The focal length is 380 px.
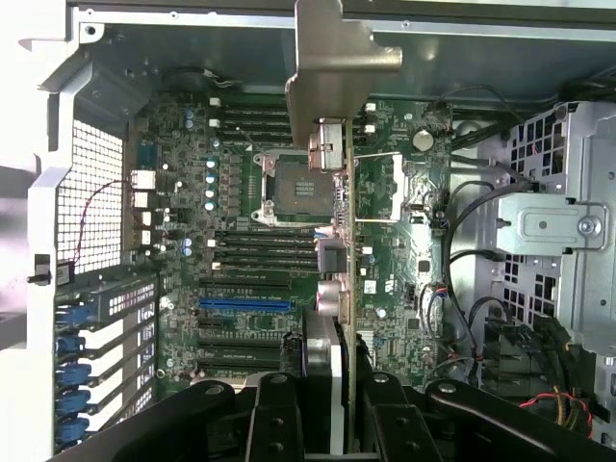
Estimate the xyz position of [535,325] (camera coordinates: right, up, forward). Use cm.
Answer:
(19.4, -7.7, 32.0)

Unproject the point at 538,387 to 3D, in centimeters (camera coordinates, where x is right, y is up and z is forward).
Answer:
(18.7, -12.3, 30.4)

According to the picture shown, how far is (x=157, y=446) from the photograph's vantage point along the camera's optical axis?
81 millimetres

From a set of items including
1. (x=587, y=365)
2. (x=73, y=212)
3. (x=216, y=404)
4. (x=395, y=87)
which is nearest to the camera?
(x=216, y=404)

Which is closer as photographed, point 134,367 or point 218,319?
point 134,367

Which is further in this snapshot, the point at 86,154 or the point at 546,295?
the point at 546,295

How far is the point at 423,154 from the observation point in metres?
0.369

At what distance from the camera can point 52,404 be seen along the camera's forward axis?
229mm

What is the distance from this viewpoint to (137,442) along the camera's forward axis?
7.8cm

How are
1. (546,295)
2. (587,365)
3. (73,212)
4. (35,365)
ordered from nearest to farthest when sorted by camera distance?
(35,365) → (73,212) → (587,365) → (546,295)

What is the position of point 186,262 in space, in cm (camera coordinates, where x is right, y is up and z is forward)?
(-12.0, -2.7, 37.7)

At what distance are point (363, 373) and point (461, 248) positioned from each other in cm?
30.3

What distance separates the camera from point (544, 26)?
0.226 m

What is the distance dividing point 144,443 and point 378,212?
12.52 inches

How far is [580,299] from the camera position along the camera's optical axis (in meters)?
0.295

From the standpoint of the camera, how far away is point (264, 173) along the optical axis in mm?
369

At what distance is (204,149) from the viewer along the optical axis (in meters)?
0.372

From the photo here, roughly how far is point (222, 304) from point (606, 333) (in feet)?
1.073

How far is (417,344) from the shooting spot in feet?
1.235

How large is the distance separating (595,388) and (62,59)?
16.85 inches

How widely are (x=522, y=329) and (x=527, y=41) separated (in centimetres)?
21.4

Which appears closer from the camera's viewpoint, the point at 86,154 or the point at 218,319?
the point at 86,154

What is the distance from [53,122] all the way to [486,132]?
14.68 inches
